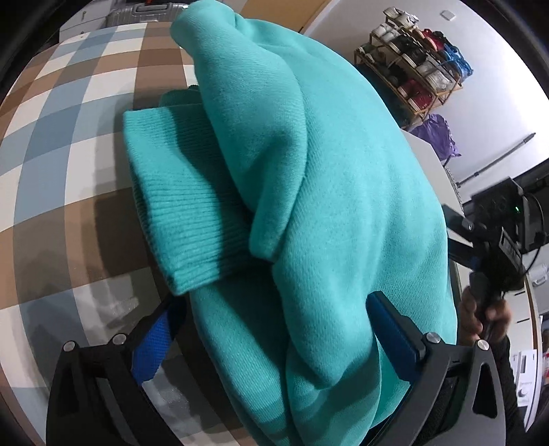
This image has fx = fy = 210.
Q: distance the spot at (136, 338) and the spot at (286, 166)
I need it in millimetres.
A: 85 mm
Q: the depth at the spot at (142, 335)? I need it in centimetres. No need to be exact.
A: 6 cm
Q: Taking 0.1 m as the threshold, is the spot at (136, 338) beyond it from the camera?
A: no
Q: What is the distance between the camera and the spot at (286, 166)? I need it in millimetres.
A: 67 mm
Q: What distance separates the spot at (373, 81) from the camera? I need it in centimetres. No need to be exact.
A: 94 cm
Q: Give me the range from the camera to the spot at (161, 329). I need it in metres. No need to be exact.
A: 0.08 m
